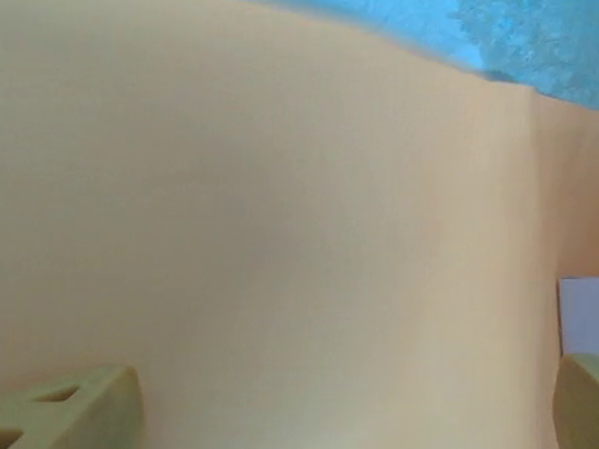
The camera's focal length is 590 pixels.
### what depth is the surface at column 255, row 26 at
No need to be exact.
Roughly 0.15 metres.

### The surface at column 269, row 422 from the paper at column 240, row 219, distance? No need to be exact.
Roughly 0.05 metres.

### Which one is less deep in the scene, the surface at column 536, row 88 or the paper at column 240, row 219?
The paper at column 240, row 219.

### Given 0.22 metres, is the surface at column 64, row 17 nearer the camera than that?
Yes.

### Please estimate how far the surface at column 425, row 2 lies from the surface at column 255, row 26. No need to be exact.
Roughly 0.06 metres.

